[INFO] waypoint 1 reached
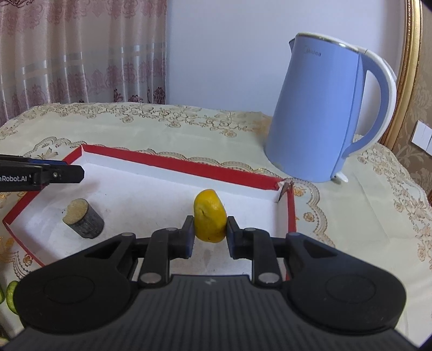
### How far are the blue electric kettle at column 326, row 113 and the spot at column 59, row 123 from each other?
My estimate is 61 cm.

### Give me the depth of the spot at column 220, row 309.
4 cm from the camera.

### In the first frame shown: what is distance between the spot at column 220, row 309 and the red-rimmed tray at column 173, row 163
I get 23 cm.

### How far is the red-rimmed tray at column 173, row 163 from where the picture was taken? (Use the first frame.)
26 cm or so.

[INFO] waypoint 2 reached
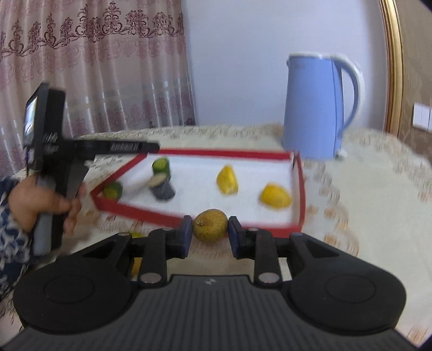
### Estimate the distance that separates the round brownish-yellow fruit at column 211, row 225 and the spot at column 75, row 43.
About 117 cm.

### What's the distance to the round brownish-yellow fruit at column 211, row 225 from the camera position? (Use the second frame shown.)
13 cm, roughly.

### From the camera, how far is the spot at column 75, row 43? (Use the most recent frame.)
That's 72 cm.

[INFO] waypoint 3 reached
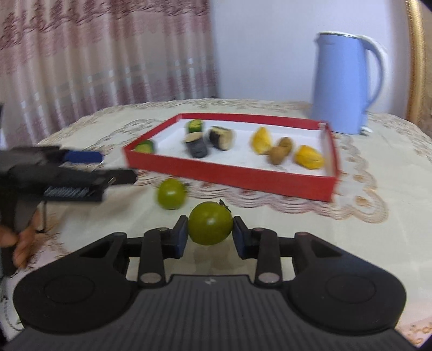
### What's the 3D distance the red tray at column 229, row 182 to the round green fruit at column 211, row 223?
Approximately 13 cm.

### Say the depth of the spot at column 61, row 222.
It's about 21 cm away.

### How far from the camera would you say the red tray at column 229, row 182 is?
Its depth is about 25 cm.

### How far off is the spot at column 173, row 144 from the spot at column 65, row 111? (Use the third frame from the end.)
approx 43 cm

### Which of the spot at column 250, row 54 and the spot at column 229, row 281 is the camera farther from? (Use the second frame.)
The spot at column 250, row 54.

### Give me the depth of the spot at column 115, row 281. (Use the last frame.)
Maybe 5 cm.

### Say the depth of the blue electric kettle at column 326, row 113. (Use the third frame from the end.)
Depth: 25 cm.

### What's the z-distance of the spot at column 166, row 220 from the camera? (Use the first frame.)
Around 22 cm.

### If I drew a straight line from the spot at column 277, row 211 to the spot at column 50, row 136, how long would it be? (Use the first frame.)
Straight line: 51 cm.

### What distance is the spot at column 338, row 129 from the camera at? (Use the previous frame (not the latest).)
The spot at column 338, row 129 sits about 36 cm away.

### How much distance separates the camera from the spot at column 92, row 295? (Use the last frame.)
About 4 cm.

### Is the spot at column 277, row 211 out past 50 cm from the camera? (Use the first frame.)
nope

